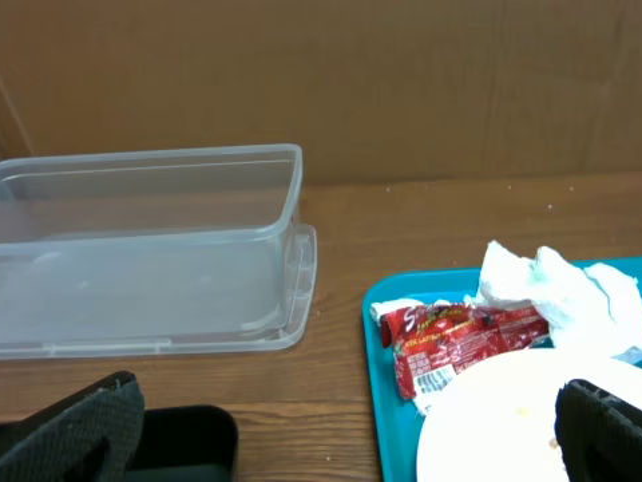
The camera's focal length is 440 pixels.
Comparing the spot at pixel (582, 391) with the spot at pixel (50, 374), the object at greater depth is the spot at pixel (50, 374).
Along the camera's viewing axis, the spot at pixel (308, 192) is 60.6 centimetres out.
The spot at pixel (582, 391) and the spot at pixel (262, 117) sit about 55.5 centimetres from each other.
Seen from the camera, the spot at pixel (539, 159) lies at a depth of 58.5 centimetres.
In camera coordinates, the spot at pixel (412, 178) has a depth of 61.4 centimetres.
The camera's distance to the spot at pixel (262, 117) comes out to 58.7 centimetres.
From where the picture was taken, the spot at pixel (635, 38) is about 49.8 centimetres away.
